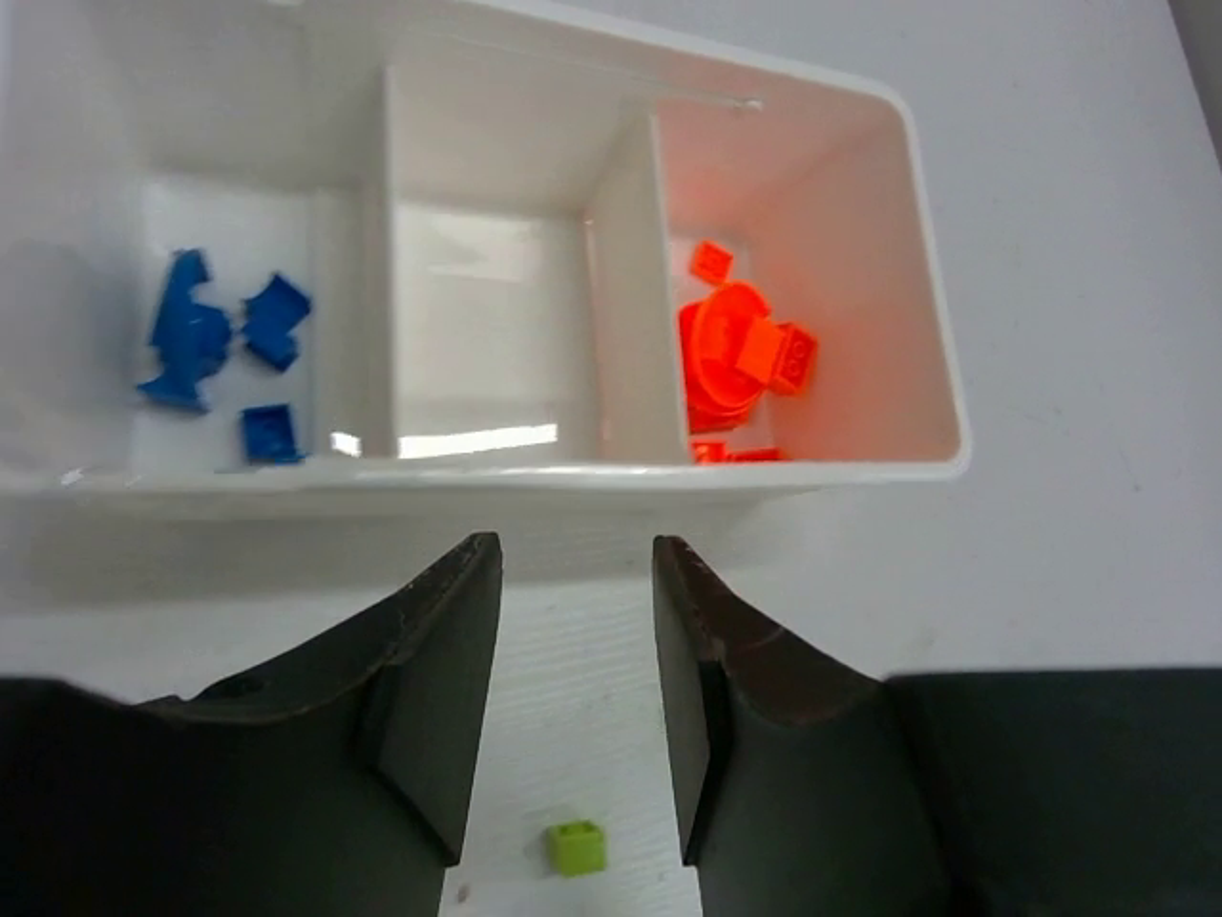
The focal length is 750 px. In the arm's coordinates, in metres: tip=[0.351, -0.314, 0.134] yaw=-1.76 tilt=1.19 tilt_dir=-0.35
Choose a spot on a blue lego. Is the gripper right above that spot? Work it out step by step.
Blue lego: pixel (270, 440)
Spot straight below the gripper: (468, 604)
Error right in the picture ≈ -0.070 m
Error up in the picture ≈ 0.051 m
Picture right, in the arm's axes = (cos(yaw), sin(yaw)) = (cos(-1.76), sin(-1.76)) = (-0.188, -0.982)
Picture up, in the arm's axes = (-sin(yaw), cos(yaw)) = (0.982, -0.188)
Move = error right × picture right + error up × picture up = -0.070 × (-0.188, -0.982) + 0.051 × (0.982, -0.188) = (0.063, 0.059) m
Target = tip + move = (0.351, -0.314) + (0.063, 0.059) = (0.414, -0.255) m
Length of the move = √(0.063² + 0.059²) = 0.086 m
Lined up (within 0.02 m)? 0.086 ≥ 0.02, so no
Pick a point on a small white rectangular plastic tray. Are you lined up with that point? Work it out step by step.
Small white rectangular plastic tray: pixel (489, 186)
Spot straight below the gripper: (468, 604)
Error right in the picture ≈ -0.002 m
Error up in the picture ≈ 0.155 m
Picture right, in the arm's axes = (cos(yaw), sin(yaw)) = (cos(-1.76), sin(-1.76)) = (-0.188, -0.982)
Picture up, in the arm's axes = (-sin(yaw), cos(yaw)) = (0.982, -0.188)
Move = error right × picture right + error up × picture up = -0.002 × (-0.188, -0.982) + 0.155 × (0.982, -0.188) = (0.153, -0.027) m
Target = tip + move = (0.351, -0.314) + (0.153, -0.027) = (0.504, -0.341) m
Length of the move = √(0.153² + (-0.027)²) = 0.155 m
Lined up (within 0.02 m)? 0.155 ≥ 0.02, so no
